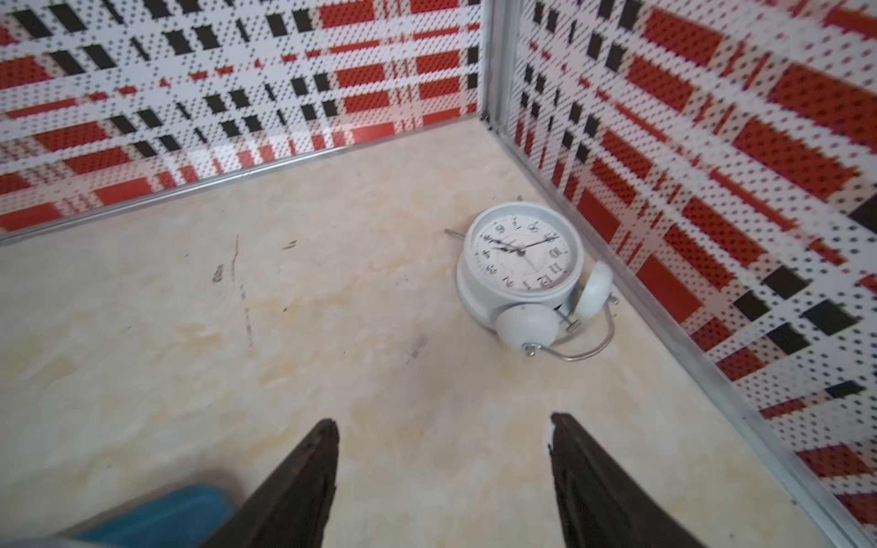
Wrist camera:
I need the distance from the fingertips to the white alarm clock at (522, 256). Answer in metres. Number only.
0.207
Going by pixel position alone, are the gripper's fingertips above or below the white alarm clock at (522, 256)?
below
